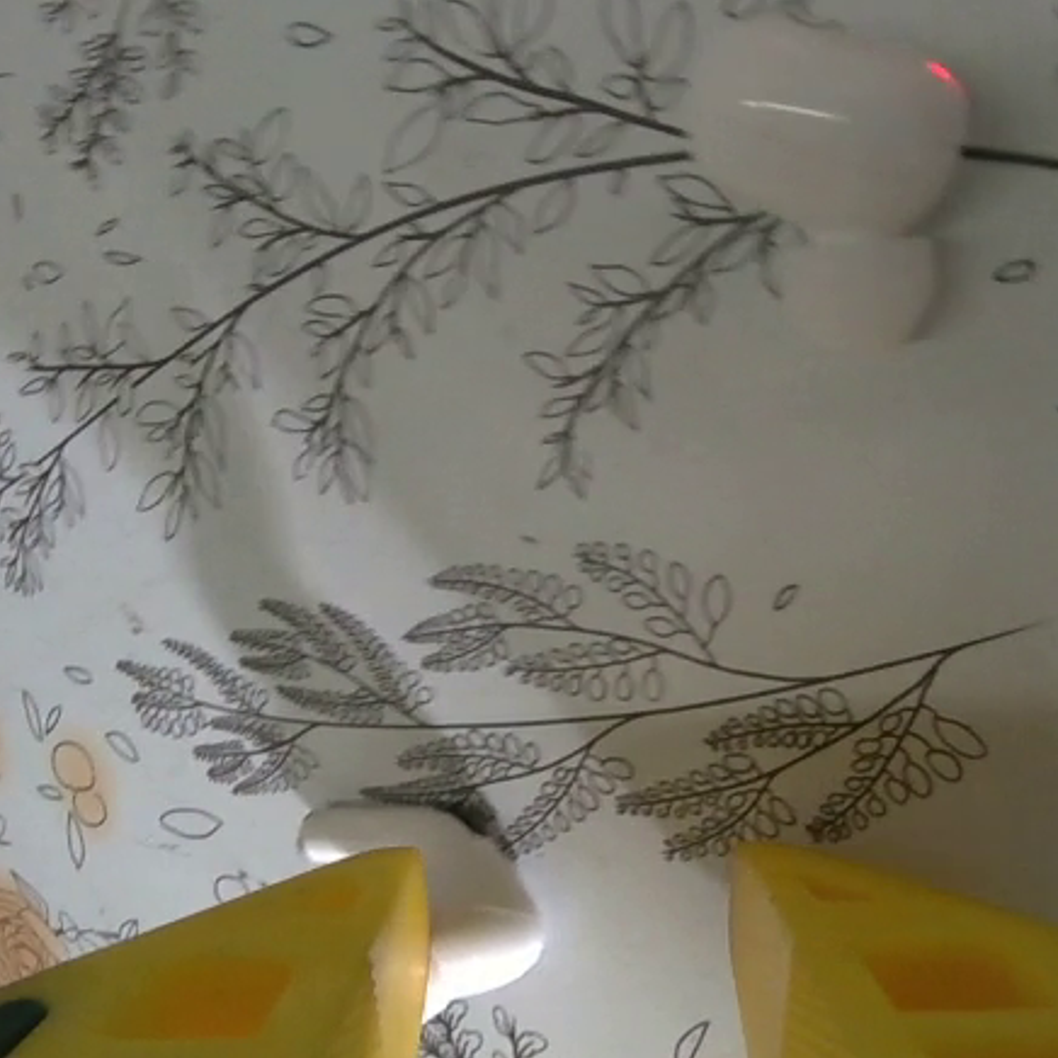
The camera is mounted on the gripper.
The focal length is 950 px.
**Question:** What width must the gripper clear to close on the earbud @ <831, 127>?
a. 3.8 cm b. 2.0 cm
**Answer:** b

